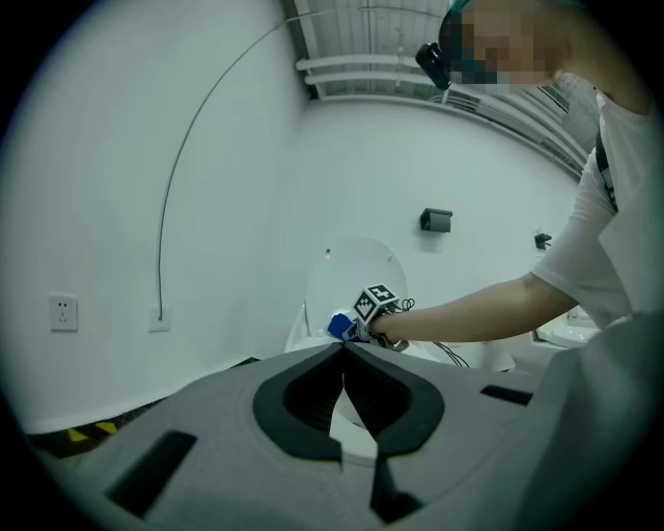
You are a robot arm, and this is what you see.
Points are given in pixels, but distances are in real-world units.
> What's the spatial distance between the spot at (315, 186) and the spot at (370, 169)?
410 mm
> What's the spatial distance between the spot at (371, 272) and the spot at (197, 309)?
758 mm
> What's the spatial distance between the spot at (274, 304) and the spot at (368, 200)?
896 mm
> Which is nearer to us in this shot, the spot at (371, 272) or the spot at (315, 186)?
the spot at (371, 272)
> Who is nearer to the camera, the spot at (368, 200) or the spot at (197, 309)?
the spot at (197, 309)
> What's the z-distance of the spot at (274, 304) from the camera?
932 mm
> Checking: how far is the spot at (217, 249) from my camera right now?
644 mm
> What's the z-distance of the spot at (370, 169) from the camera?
1001 mm
